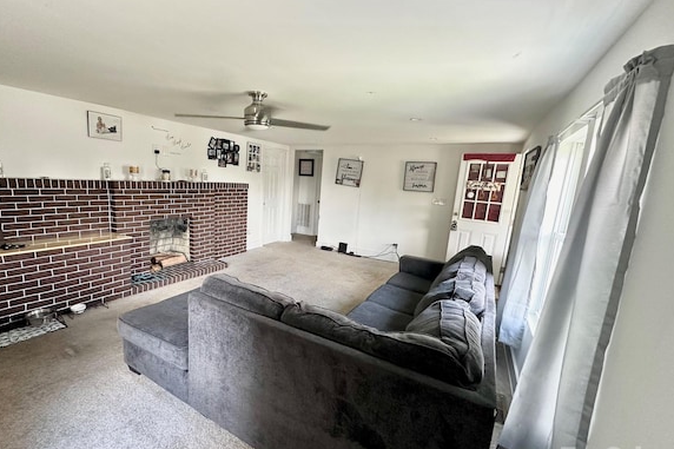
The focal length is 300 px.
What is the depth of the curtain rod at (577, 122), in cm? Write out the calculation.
Edge pixels: (557, 139), (603, 103)
Physical size ≈ 34.1 cm
Apparent size = √((603 − 557)² + (139 − 103)²) = 58 px
Distance from the camera = focal length × physical size ÷ apparent size = 300 × 34.1 ÷ 58 = 176.4 cm
